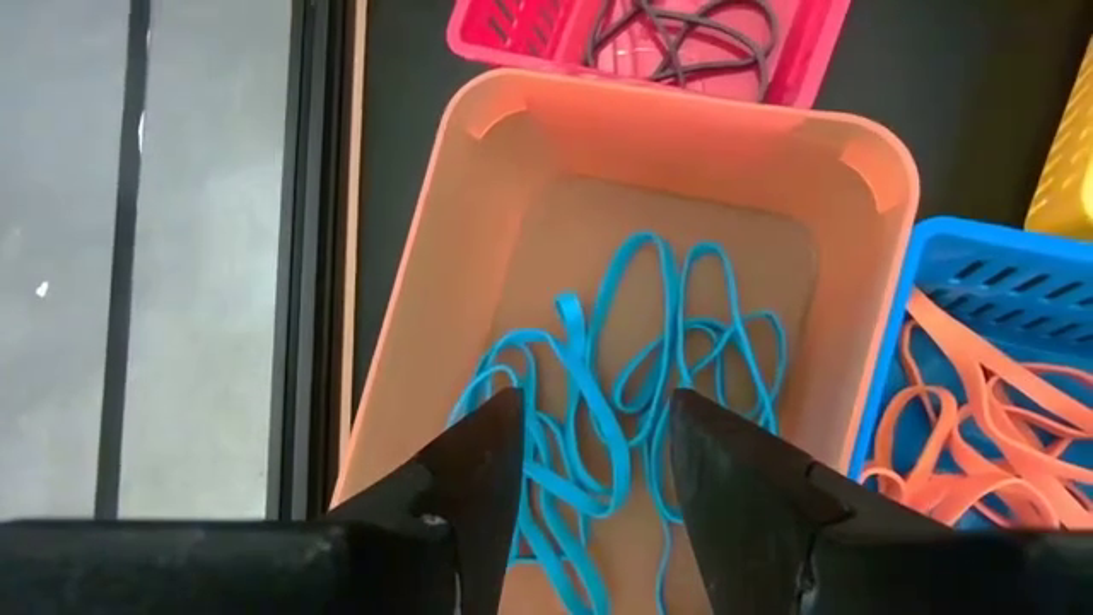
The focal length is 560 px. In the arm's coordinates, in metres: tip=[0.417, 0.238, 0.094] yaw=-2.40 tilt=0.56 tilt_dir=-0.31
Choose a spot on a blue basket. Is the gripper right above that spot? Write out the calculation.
Blue basket: pixel (1008, 279)
Spot straight below the gripper: (659, 399)
Gap right in the picture ≈ 0.094 m
Gap up in the picture ≈ 0.032 m
Picture right, in the arm's axes = (cos(yaw), sin(yaw)) = (cos(-2.40), sin(-2.40)) = (-0.737, -0.675)
Picture up, in the arm's axes = (-sin(yaw), cos(yaw)) = (0.675, -0.737)
Move = gap right * picture right + gap up * picture up = 0.094 * (-0.737, -0.675) + 0.032 * (0.675, -0.737) = (-0.048, -0.087) m
Goal = tip + move = (0.417, 0.238) + (-0.048, -0.087) = (0.369, 0.151) m
Distance to move = sqrt((-0.048)^2 + (-0.087)^2) = 0.099 m
Lined up (within 0.02 m)? 0.099 >= 0.02, so no
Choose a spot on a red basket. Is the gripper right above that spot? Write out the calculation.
Red basket: pixel (506, 33)
Spot straight below the gripper: (659, 399)
Gap right in the picture ≈ -0.047 m
Gap up in the picture ≈ 0.130 m
Picture right, in the arm's axes = (cos(yaw), sin(yaw)) = (cos(-2.40), sin(-2.40)) = (-0.737, -0.675)
Picture up, in the arm's axes = (-sin(yaw), cos(yaw)) = (0.675, -0.737)
Move = gap right * picture right + gap up * picture up = -0.047 * (-0.737, -0.675) + 0.130 * (0.675, -0.737) = (0.122, -0.064) m
Goal = tip + move = (0.417, 0.238) + (0.122, -0.064) = (0.539, 0.174) m
Distance to move = sqrt(0.122^2 + (-0.064)^2) = 0.138 m
Lined up (within 0.02 m)? 0.138 >= 0.02, so no
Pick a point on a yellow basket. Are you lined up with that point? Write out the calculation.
Yellow basket: pixel (1061, 212)
Spot straight below the gripper: (659, 399)
Gap right in the picture ≈ 0.113 m
Gap up in the picture ≈ 0.051 m
Picture right, in the arm's axes = (cos(yaw), sin(yaw)) = (cos(-2.40), sin(-2.40)) = (-0.737, -0.675)
Picture up, in the arm's axes = (-sin(yaw), cos(yaw)) = (0.675, -0.737)
Move = gap right * picture right + gap up * picture up = 0.113 * (-0.737, -0.675) + 0.051 * (0.675, -0.737) = (-0.049, -0.114) m
Goal = tip + move = (0.417, 0.238) + (-0.049, -0.114) = (0.368, 0.124) m
Distance to move = sqrt((-0.049)^2 + (-0.114)^2) = 0.124 m
Lined up (within 0.02 m)? 0.124 >= 0.02, so no
